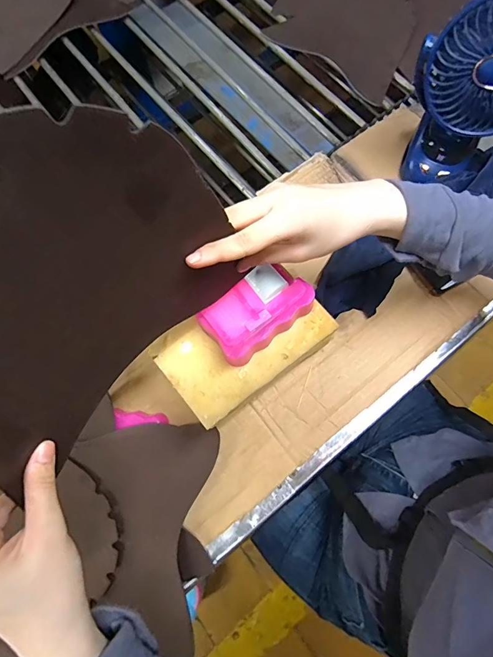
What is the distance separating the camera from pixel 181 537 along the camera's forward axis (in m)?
0.431

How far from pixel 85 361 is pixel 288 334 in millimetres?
203

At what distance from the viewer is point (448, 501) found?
364mm

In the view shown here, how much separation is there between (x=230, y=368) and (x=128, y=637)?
22.0 centimetres

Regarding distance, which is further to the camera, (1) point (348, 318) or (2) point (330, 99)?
(2) point (330, 99)

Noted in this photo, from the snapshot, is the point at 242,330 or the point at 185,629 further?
the point at 185,629

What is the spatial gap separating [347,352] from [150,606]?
1.187 ft

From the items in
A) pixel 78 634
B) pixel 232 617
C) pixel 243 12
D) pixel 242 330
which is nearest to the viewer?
pixel 78 634

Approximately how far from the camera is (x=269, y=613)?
1.034m

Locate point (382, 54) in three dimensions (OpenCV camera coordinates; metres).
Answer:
(0.233, -0.470, 0.613)

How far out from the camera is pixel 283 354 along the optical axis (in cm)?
38.6

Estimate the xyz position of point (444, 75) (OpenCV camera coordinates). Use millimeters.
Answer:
(221, -283, 398)

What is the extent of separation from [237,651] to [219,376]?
39.64 inches

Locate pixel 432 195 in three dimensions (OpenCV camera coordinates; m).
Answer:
(0.157, -0.113, 0.305)

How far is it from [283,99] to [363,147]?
189mm

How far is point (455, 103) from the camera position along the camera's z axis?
0.414m

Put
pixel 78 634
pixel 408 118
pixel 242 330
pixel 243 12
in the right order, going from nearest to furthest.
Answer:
pixel 78 634 < pixel 242 330 < pixel 408 118 < pixel 243 12

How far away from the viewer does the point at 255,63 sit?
632 millimetres

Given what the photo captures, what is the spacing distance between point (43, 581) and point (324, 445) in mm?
312

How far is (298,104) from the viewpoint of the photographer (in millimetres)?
610

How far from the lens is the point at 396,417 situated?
1.865 ft

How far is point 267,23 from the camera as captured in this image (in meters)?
0.674
